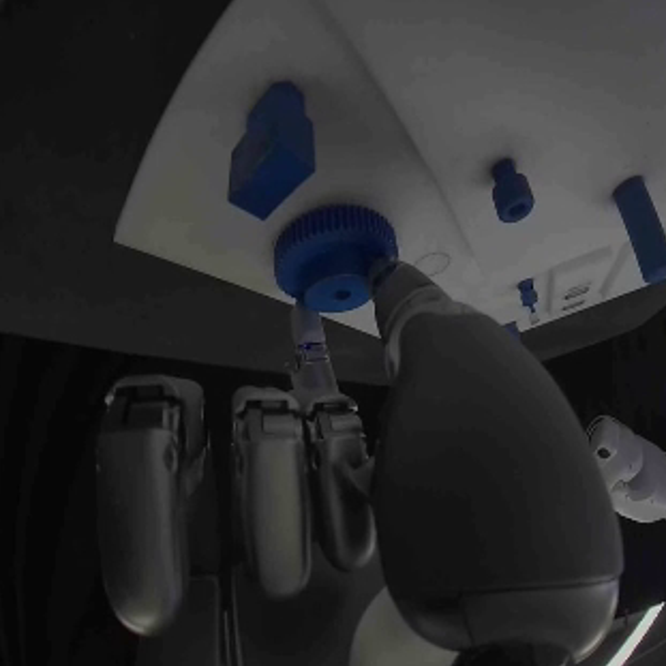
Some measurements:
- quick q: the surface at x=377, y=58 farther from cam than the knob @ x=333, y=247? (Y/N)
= N
